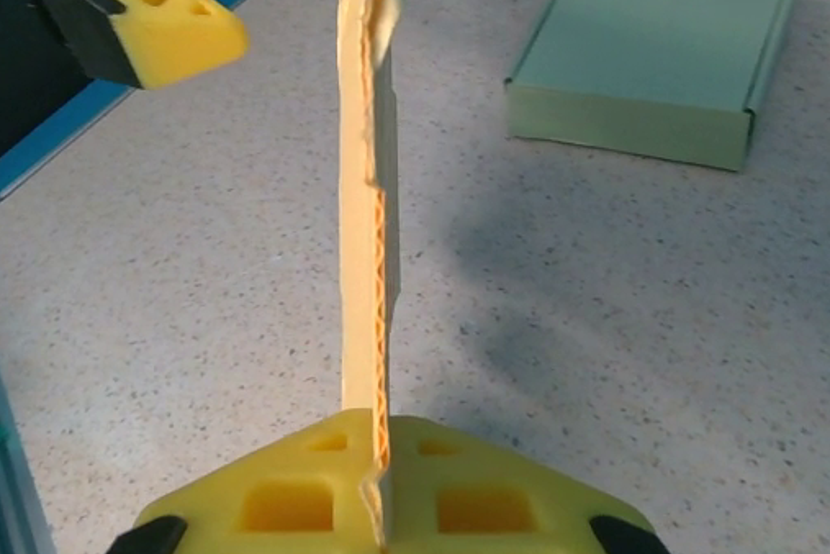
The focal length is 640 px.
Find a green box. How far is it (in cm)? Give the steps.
Location: (657, 71)
Edge pixels: (527, 45), (768, 82)
Size in the image = √((768 - 527)² + (82 - 45)²) = 244 px
True size ≈ 14.9 cm
Distance = focal length × true size / size in the image = 640 × 14.9 / 244 = 39.1 cm
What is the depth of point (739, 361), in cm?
32.3
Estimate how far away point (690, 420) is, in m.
0.316
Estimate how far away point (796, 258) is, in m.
0.341
